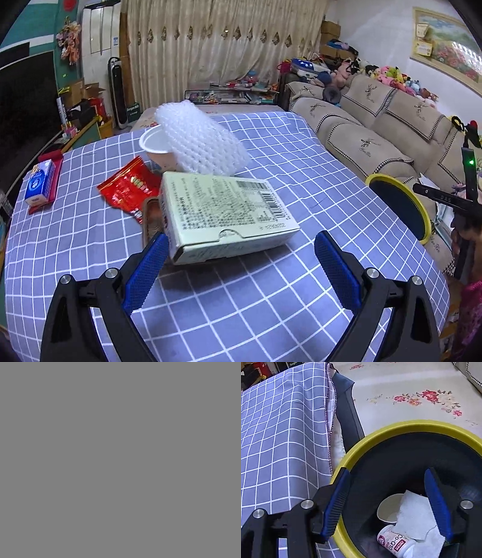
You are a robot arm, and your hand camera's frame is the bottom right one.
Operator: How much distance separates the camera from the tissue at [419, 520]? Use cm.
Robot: It's roughly 29.4 cm from the lens.
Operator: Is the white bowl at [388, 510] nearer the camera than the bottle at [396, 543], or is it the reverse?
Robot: Going with the bottle.
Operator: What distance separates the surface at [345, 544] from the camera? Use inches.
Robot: The camera is 6.7 in from the surface at [345, 544].
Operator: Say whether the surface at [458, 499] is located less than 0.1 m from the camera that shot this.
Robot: Yes.
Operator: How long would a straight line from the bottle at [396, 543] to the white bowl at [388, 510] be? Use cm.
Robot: Approximately 8.0 cm.
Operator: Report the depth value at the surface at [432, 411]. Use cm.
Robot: Approximately 90.7 cm.
